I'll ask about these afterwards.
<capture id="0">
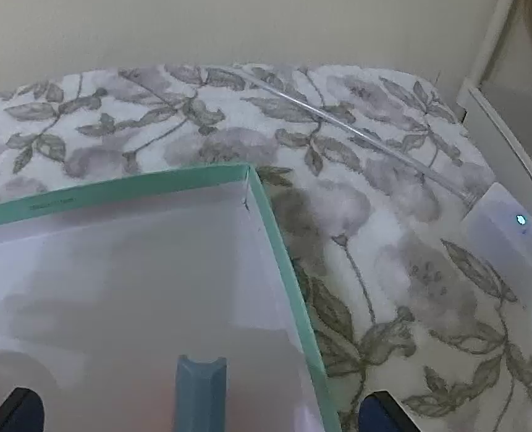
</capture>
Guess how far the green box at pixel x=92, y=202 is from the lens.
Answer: 197 millimetres
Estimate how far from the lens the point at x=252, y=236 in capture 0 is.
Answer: 217 millimetres
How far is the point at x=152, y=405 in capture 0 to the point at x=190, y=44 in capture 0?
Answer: 316 millimetres
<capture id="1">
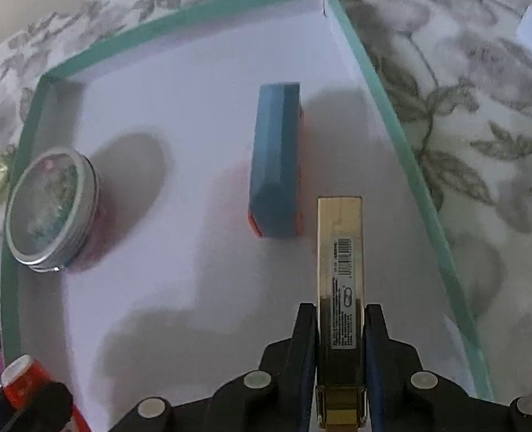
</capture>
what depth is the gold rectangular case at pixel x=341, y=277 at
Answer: 109 millimetres
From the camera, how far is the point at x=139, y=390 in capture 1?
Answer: 151 millimetres
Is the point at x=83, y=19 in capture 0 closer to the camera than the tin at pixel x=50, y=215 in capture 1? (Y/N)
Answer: N
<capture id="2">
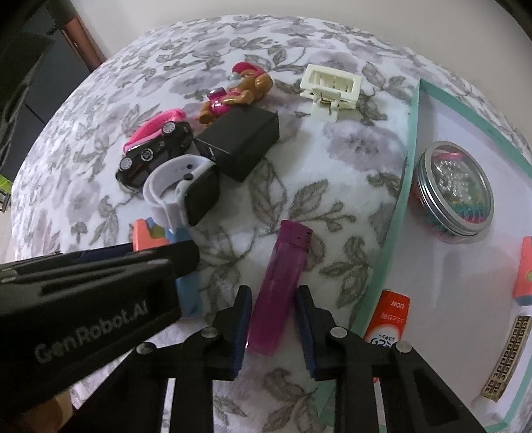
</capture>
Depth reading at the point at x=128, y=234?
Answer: 153 millimetres
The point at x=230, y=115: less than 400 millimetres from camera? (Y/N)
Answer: Y
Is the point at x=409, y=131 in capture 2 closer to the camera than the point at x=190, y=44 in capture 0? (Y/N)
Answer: Y
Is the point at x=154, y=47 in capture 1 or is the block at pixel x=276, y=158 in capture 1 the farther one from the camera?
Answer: The point at x=154, y=47 in capture 1
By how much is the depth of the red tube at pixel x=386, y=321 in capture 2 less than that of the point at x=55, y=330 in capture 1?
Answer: 82 millimetres
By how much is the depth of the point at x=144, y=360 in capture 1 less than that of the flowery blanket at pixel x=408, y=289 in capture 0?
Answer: 58 millimetres
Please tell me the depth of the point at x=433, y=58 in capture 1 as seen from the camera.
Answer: 196 millimetres
